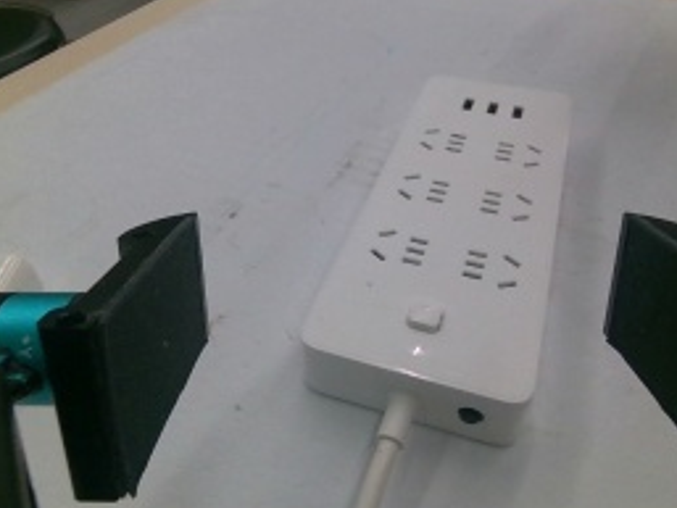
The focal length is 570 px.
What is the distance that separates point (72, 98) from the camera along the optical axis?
1.319ft

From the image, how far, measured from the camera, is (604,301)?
0.256 m

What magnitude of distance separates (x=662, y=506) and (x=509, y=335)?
7.6 cm

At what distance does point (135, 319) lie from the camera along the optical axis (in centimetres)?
7.7

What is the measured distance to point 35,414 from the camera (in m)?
0.228

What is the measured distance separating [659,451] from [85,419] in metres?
0.208

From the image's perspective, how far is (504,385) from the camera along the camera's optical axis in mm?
194

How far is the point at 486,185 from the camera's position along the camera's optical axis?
27.1cm

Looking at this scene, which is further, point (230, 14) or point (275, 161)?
point (230, 14)

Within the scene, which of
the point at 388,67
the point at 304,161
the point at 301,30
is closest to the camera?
the point at 304,161

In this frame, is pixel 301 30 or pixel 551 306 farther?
pixel 301 30

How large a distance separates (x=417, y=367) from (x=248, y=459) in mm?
71

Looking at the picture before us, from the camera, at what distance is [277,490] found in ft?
0.665

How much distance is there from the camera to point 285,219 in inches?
11.95

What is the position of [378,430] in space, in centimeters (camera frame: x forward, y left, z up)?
(21.8, -1.5, -6.7)

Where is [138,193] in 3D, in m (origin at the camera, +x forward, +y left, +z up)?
(0.324, 0.112, 0.034)

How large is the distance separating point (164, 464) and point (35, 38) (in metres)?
1.033

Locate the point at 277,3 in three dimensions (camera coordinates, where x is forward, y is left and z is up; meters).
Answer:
(0.510, 0.054, 0.225)

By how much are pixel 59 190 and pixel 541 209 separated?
0.261 metres

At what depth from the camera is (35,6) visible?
7.262 feet

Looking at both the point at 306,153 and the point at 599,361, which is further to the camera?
the point at 306,153

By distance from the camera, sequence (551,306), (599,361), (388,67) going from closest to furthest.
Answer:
(599,361)
(551,306)
(388,67)

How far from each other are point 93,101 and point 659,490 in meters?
0.394
